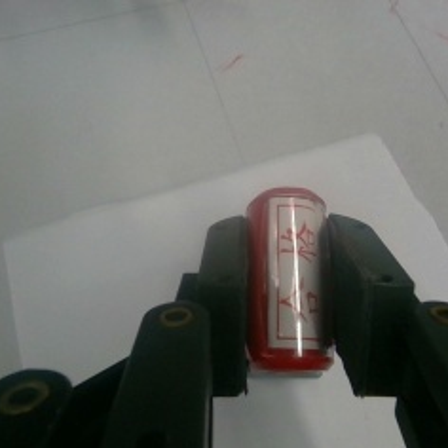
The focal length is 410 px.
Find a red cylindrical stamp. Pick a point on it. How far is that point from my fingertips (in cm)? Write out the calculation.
Where the fingertips would meet: pixel (282, 251), depth ~ 11.2 cm
Red cylindrical stamp: pixel (287, 336), depth ~ 8.4 cm
Ahead = object depth - fingertip depth = 8.4 - 11.2 = -2.8 cm
Right of the fingertips ~ -0.1 cm
Down from the fingertips ~ 1.6 cm
Straight-line distance = sqrt(ahead**2 + right**2 + down**2) = sqrt((-2.8)**2 + (-0.1)**2 + 1.6**2) = 3.2 cm
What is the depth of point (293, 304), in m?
0.086
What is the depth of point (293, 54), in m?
0.179
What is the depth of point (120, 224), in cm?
14.7
